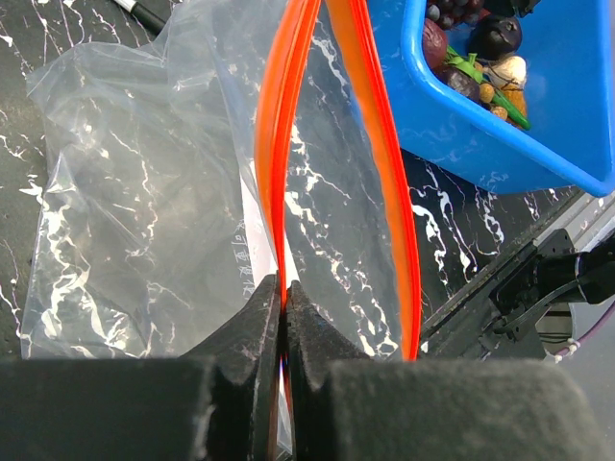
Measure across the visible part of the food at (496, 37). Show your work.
Physical size ≈ 6.1 cm
Endpoints: (471, 34), (521, 41)
Apparent size = sqrt((521 - 471)^2 + (41 - 34)^2) = 50 px
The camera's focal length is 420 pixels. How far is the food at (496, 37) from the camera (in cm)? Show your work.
Distance from the camera = focal length * physical size / apparent size = 420 * 6.1 / 50 = 51.2 cm
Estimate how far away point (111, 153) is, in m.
0.322
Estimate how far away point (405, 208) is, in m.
0.141
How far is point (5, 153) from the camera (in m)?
0.287
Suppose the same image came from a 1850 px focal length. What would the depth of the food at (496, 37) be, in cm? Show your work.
Distance from the camera = focal length * physical size / apparent size = 1850 * 6.1 / 50 = 225.7 cm
